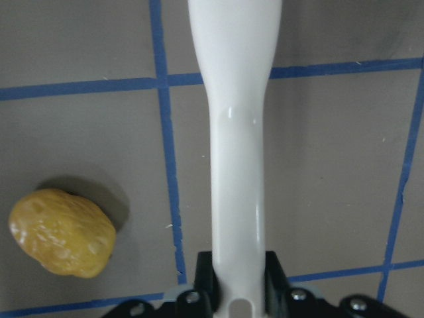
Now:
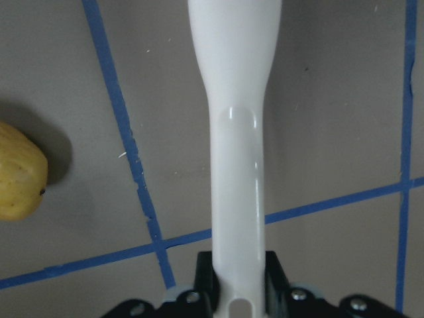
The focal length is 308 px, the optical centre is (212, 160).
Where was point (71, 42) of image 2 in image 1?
[146, 145]
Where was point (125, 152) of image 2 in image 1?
[171, 224]
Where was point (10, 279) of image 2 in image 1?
[63, 306]
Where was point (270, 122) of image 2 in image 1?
[287, 213]
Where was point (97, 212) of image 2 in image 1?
[141, 265]
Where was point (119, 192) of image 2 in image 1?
[161, 252]
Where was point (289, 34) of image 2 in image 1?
[313, 152]
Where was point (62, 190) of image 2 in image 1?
[117, 246]
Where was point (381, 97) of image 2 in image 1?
[377, 202]
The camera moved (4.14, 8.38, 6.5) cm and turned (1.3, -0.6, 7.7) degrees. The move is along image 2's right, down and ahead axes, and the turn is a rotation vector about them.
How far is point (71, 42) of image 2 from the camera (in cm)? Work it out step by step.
Match in image 1: (146, 145)
Lens distortion: small
Corrected for the turn = (146, 145) rotated by (-1.3, 0.6, -7.7) degrees = (148, 161)
Parallax in y = 161 - 42 = 119 px
Pixels from centre = 161 - 160 = 1 px
Depth = (focal length * move down - pixels from centre * move ahead) / parallax = (308 * 8.38 - 1 * 6.5) / 119 = (2581.04 - 6.5) / 119 = 2574.54 / 119 = 21.6 cm
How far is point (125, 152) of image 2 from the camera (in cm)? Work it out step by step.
Match in image 1: (171, 224)
Lens distortion: small
Corrected for the turn = (171, 224) rotated by (-1.3, 0.6, -7.7) degrees = (184, 236)
Parallax in y = 236 - 152 = 84 px
Pixels from centre = 236 - 160 = 76 px
Depth = (focal length * move down - pixels from centre * move ahead) / parallax = (308 * 8.38 - 76 * 6.5) / 84 = (2581.04 - 494) / 84 = 2087.04 / 84 = 24.8 cm
